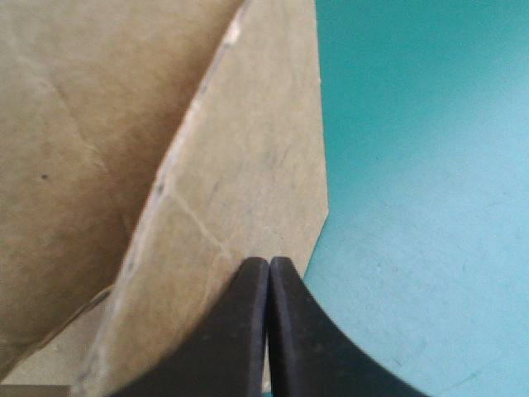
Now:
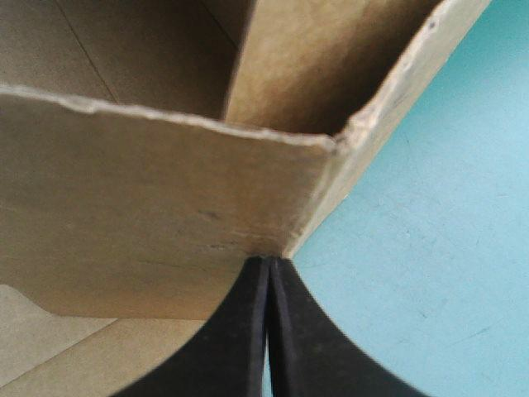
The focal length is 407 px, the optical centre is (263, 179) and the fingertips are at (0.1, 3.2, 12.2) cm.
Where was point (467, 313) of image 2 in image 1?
[452, 355]
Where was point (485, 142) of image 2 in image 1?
[470, 143]
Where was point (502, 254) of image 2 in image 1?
[495, 278]
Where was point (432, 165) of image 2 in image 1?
[407, 182]
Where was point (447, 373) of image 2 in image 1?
out of view
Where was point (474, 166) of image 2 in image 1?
[457, 174]
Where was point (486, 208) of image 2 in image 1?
[474, 223]
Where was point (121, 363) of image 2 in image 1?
out of view
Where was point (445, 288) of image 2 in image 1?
[425, 328]
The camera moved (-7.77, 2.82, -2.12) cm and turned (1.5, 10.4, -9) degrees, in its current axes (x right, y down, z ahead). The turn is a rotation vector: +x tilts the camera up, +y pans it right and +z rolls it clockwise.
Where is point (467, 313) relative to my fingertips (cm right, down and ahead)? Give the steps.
Match in image 1: (452, 355)
Lens distortion: small
With the camera's turn undone = (452, 355) rotated by (-1.5, -10.4, 9) degrees = (342, 378)
Shift in x = 342 - 467 = -125 px
Pixels from centre = 342 - 263 = 79 px
Depth = (focal length * move right - pixels from centre * move ahead) / shift = (407 * (-7.77) - 79 * (-2.12)) / (-125) = (-3162.39 - (-167.48)) / (-125) = -2994.91 / (-125) = 24.0 cm
Right of the camera ≈ 11.8 cm
Down from the camera ≈ 7.8 cm
Offset = (right, down, depth) - fingertips = (11.8, 7.8, 24.0) - (0.1, 3.2, 12.2) = (11.7, 4.6, 11.8) cm
Would the fingertips close on that exact spot? no
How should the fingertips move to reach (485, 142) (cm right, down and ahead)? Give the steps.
Match in image 1: (470, 143)
Lens distortion: small
With the camera's turn undone = (470, 143) rotated by (-1.5, -10.4, 9) degrees = (386, 181)
Shift in x = 386 - 485 = -99 px
Pixels from centre = 386 - 263 = 123 px
Depth = (focal length * move right - pixels from centre * move ahead) / shift = (407 * (-7.77) - 123 * (-2.12)) / (-99) = (-3162.39 - (-260.76)) / (-99) = -2901.63 / (-99) = 29.3 cm
Right of the camera ≈ 15.8 cm
Down from the camera ≈ -2.6 cm
Offset = (right, down, depth) - fingertips = (15.8, -2.6, 29.3) - (0.1, 3.2, 12.2) = (15.7, -5.8, 17.1) cm
Would the fingertips close on that exact spot? no
